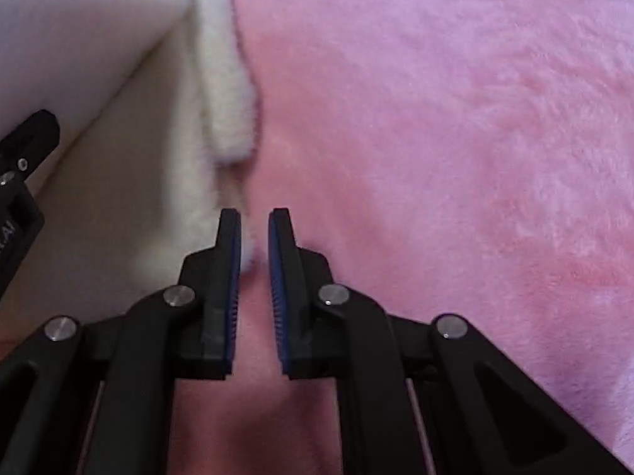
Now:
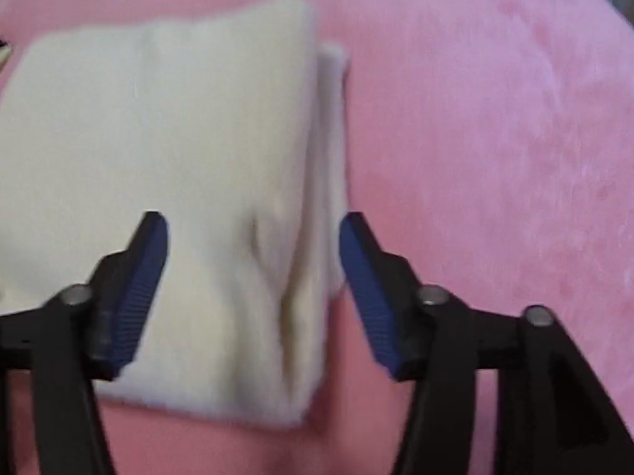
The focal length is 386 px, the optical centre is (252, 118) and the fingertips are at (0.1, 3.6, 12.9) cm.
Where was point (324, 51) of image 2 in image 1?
out of view
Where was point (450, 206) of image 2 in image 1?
[358, 33]
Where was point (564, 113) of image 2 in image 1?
out of view
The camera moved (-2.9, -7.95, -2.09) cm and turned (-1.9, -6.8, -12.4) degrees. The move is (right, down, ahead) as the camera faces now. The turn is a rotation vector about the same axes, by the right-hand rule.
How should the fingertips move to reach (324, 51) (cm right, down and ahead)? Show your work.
Same point in image 1: out of view, so can't triangulate
Estimated depth ~ 28.6 cm
Right of the camera ~ 5.5 cm
Down from the camera ~ -5.1 cm
Offset = (right, down, depth) - fingertips = (5.5, -5.1, 28.6) - (0.1, 3.6, 12.9) = (5.4, -8.7, 15.7) cm
Would the fingertips close on that exact spot? no
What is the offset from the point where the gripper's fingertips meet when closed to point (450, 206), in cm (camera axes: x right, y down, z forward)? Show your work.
Same point in image 1: (358, 33)
Lens distortion: too large to triangulate
Estimated depth ~ 19.0 cm
Right of the camera ~ 11.0 cm
Down from the camera ~ 4.9 cm
Offset = (right, down, depth) - fingertips = (11.0, 4.9, 19.0) - (0.1, 3.6, 12.9) = (10.9, 1.3, 6.1) cm
Would the fingertips close on that exact spot? no
